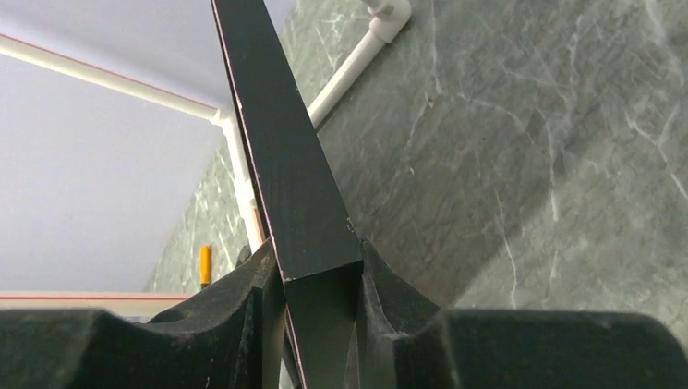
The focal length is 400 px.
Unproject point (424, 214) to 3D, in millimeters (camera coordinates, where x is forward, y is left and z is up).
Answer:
(407, -81, -21)

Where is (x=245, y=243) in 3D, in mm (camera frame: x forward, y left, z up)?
(672, 167, -82)

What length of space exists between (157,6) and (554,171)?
0.604 meters

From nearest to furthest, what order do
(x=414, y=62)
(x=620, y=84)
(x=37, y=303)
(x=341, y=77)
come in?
(x=620, y=84) → (x=37, y=303) → (x=414, y=62) → (x=341, y=77)

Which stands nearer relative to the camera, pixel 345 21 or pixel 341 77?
pixel 341 77

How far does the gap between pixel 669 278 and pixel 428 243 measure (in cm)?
18.8

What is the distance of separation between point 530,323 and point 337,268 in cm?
7.3

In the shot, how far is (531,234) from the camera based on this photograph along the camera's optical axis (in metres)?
0.325

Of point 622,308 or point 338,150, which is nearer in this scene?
point 622,308

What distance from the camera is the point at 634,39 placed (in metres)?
0.292

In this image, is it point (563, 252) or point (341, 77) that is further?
point (341, 77)

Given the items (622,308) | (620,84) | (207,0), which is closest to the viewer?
(622,308)

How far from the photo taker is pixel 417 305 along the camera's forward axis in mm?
82

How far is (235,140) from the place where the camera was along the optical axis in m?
0.708

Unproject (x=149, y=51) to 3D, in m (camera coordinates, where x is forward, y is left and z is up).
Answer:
(0.650, 0.321, 0.235)

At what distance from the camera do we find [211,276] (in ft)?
2.437

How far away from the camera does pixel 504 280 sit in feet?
1.099

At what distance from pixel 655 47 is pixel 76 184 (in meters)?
0.882

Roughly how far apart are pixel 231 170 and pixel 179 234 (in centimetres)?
25.8

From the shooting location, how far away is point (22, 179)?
710 mm

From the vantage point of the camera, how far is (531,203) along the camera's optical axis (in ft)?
1.078

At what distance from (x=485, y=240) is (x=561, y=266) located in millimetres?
66

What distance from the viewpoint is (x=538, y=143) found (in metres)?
0.332
